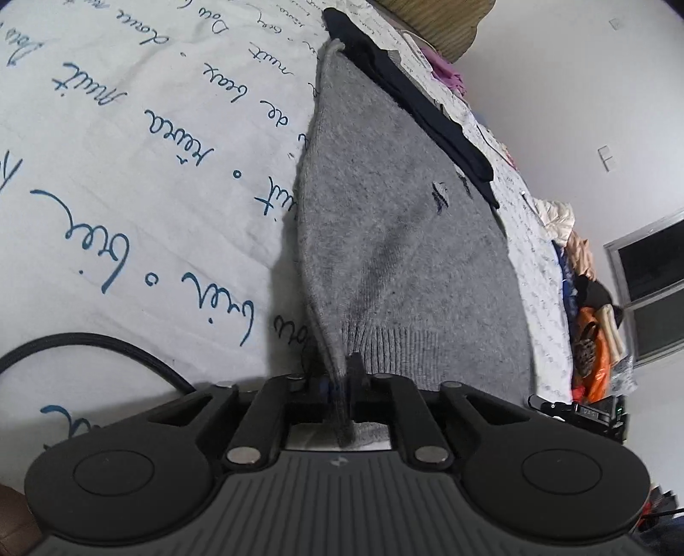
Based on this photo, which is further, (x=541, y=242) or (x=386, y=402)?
(x=541, y=242)

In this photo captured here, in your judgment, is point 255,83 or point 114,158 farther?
point 255,83

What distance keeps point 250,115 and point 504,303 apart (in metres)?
0.348

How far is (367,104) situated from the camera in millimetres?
281

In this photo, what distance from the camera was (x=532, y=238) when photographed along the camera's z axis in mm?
768

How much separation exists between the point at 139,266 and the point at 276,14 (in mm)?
304

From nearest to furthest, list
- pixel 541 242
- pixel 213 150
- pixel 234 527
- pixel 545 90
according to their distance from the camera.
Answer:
pixel 234 527, pixel 213 150, pixel 541 242, pixel 545 90

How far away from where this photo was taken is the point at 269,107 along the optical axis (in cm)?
18.5

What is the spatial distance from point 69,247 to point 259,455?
9.6 centimetres

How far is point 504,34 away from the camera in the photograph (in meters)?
1.515

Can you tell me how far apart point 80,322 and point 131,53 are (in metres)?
0.145

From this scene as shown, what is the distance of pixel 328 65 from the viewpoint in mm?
258

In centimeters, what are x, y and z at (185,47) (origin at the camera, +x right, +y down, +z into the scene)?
(-9.7, -14.9, 14.4)

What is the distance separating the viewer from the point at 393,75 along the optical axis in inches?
14.57

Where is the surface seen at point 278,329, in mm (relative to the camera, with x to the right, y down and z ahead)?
(-27, 20, 139)

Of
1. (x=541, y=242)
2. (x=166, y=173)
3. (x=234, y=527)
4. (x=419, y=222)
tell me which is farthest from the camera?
(x=541, y=242)

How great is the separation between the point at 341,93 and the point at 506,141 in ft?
7.060

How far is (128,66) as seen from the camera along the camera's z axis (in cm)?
11.0

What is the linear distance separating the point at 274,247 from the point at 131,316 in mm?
76

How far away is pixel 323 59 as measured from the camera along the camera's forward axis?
25.9cm

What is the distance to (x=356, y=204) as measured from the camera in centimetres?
20.3

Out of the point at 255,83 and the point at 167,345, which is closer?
the point at 167,345

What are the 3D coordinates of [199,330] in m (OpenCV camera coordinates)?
(-0.053, 0.018, 0.113)
